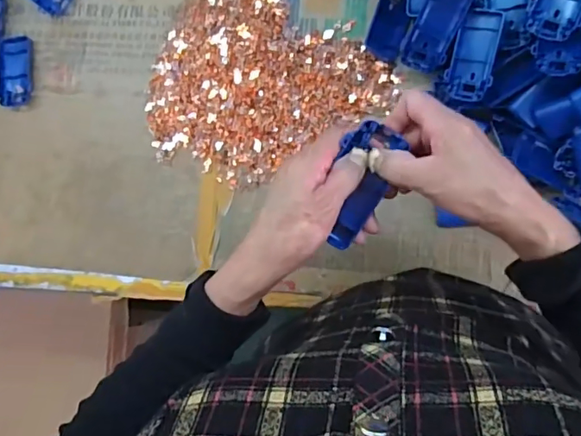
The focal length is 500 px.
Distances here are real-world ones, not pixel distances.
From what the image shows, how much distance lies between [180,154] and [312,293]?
239 millimetres

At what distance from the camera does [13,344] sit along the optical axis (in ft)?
3.633

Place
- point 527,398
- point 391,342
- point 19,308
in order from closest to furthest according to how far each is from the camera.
point 527,398 → point 391,342 → point 19,308

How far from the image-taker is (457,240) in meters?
0.581

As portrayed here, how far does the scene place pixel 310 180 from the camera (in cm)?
34.4

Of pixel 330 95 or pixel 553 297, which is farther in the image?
pixel 330 95

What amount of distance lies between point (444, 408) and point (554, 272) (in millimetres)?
128

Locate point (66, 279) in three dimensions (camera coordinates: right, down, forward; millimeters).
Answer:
(-288, 77, 673)

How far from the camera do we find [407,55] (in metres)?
0.551

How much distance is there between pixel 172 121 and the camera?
24.93 inches

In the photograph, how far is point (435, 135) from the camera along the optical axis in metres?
0.330

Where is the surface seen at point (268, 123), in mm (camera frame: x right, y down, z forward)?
(-27, -115, 604)

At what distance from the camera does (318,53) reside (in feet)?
1.965

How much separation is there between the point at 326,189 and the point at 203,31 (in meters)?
0.382

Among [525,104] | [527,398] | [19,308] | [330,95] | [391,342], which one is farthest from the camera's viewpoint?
[19,308]

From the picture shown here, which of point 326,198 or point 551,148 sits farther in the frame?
point 551,148

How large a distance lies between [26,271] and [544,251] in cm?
63.4

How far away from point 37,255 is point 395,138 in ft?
1.710

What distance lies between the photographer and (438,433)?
24.1cm

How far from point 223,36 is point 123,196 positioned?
24.0 cm

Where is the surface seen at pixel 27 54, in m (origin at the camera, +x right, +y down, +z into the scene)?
(-0.351, -0.219, 0.674)

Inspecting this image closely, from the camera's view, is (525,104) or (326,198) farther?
(525,104)

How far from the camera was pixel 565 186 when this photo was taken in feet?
1.761
